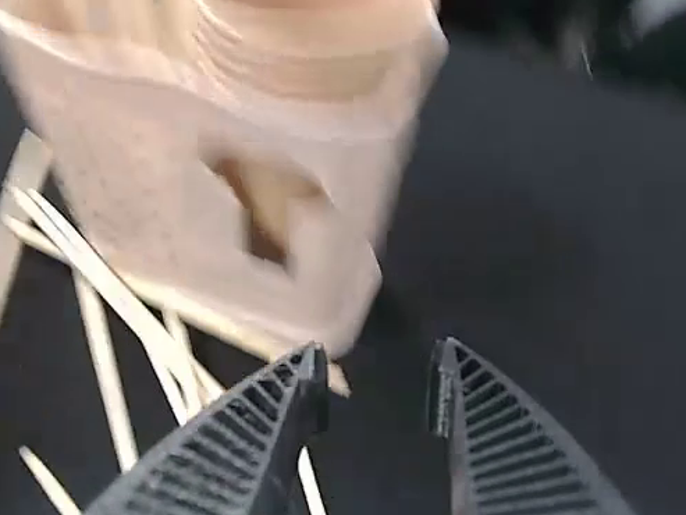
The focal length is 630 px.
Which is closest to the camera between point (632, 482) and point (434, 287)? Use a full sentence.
In the depth comparison of point (632, 482) and point (434, 287), the closer one is point (632, 482).
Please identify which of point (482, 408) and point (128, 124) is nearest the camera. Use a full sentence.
Of point (482, 408) and point (128, 124), the one in front from the camera's view is point (482, 408).
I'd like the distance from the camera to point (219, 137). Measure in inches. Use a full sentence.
The estimated depth of point (219, 137) from the camera is 8.4 in.
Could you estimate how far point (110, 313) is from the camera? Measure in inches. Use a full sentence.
Along the camera's viewing axis, point (110, 313) is 12.0 in out.
